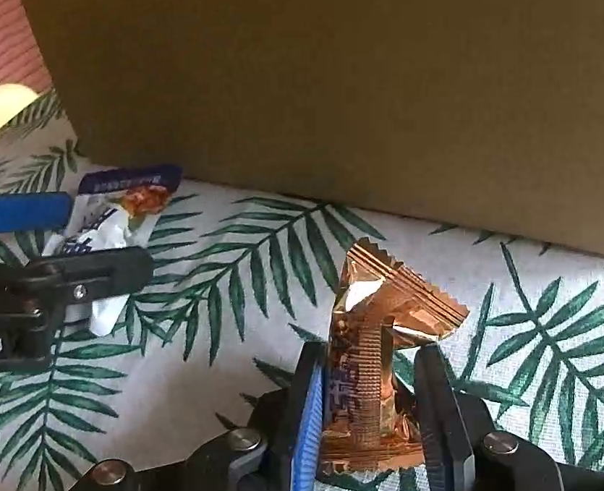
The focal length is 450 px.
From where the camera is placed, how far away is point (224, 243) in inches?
7.35

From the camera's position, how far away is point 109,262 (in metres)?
0.154

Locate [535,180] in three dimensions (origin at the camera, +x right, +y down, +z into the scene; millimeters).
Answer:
(79, -23, 136)

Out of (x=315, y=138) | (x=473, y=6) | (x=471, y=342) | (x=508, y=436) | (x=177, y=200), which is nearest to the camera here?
(x=508, y=436)

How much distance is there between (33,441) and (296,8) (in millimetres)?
177

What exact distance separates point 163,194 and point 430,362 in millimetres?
140

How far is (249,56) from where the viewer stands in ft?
0.492

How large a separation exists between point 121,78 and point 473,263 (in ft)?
0.575

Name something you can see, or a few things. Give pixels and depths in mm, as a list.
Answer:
- orange-gold snack packet [372, 348]: 108 mm
- box [382, 71]: 133 mm

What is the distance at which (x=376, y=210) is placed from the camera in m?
0.184

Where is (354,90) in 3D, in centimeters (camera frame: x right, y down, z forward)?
(1.7, -5.2, 14.3)

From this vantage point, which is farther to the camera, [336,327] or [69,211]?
[69,211]

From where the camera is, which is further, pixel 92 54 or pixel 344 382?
pixel 92 54

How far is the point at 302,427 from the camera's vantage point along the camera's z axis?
0.085 meters

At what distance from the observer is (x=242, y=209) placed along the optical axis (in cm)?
20.1

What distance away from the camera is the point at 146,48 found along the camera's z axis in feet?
0.547

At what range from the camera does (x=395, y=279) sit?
115 millimetres
